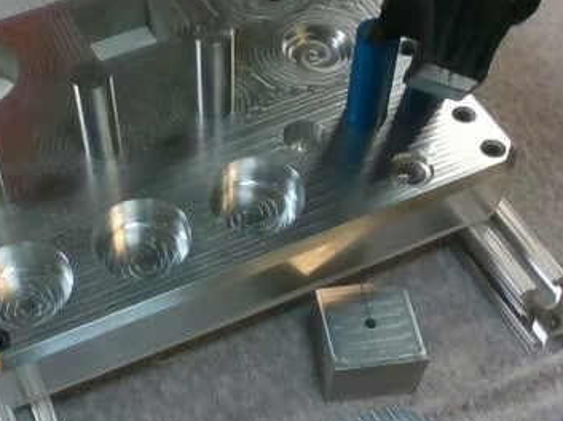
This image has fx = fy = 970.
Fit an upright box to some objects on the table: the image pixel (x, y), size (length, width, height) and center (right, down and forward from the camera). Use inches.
metal cube block: [367, 342], [1.6, 1.6, 1.1], [1.3, 2.3, 16.3] in

